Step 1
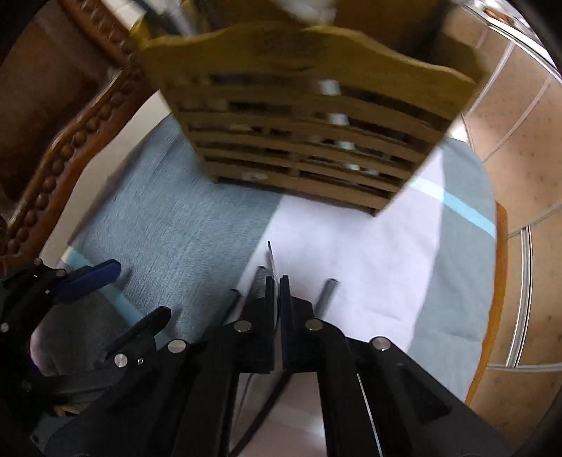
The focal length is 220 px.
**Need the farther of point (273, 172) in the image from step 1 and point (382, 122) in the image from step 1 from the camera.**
Point (273, 172) in the image from step 1

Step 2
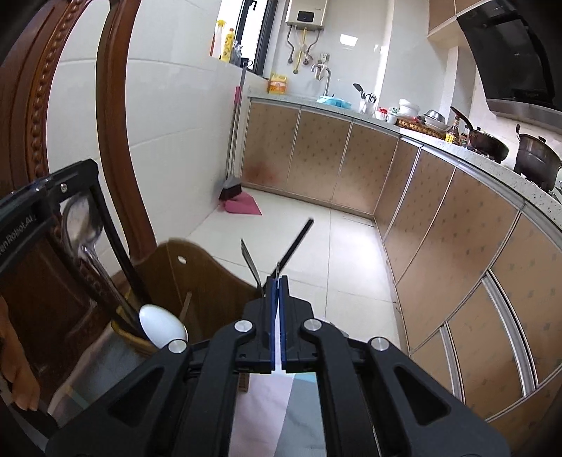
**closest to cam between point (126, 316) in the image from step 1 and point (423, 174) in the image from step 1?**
Point (126, 316) in the image from step 1

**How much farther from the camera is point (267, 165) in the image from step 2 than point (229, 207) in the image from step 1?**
148.1 centimetres

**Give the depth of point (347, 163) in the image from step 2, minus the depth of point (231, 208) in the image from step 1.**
132.1 centimetres

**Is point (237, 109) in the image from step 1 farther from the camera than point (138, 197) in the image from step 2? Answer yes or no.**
No

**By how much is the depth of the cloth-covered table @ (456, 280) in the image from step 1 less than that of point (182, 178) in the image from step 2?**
78.5 centimetres

